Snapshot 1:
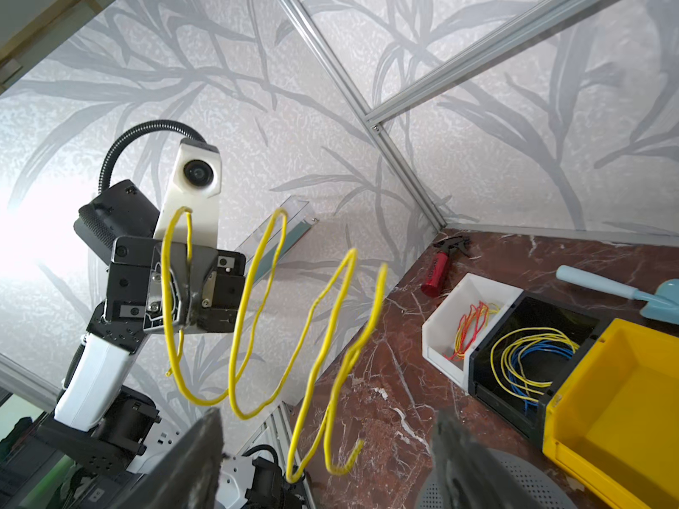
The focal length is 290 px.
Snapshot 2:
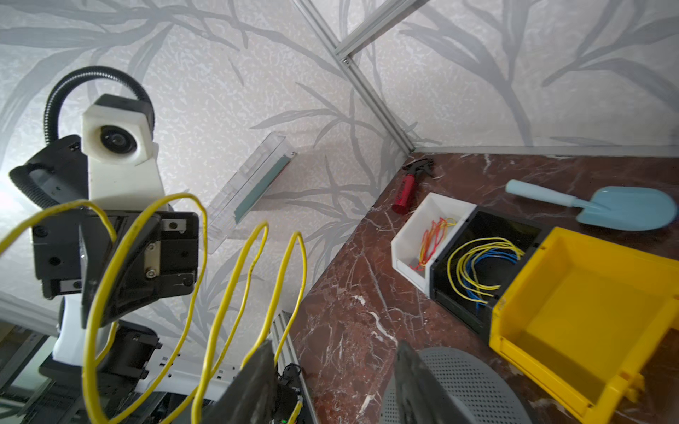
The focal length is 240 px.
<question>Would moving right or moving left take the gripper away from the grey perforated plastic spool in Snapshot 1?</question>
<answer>Left.</answer>
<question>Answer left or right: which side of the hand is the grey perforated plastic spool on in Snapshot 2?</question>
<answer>Right.</answer>
